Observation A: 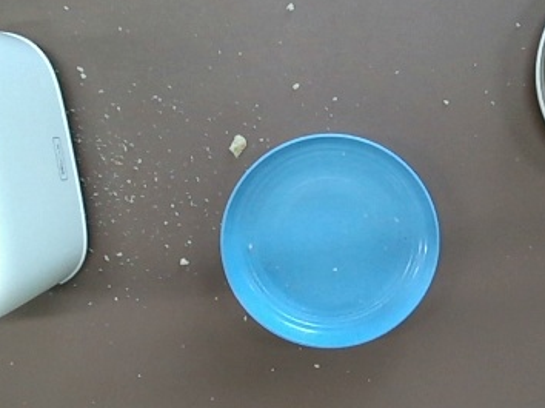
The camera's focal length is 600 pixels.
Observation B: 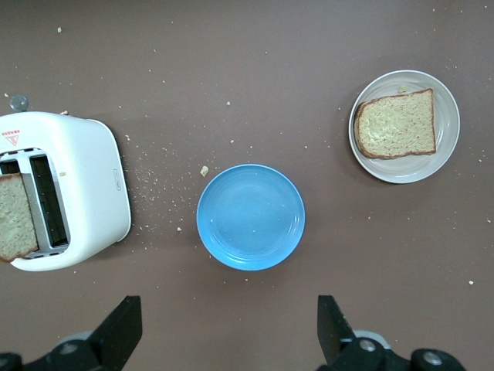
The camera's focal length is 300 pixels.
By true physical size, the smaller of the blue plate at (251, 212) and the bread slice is the bread slice.
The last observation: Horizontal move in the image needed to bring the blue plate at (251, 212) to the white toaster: left.
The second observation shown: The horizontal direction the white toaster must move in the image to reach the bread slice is right.
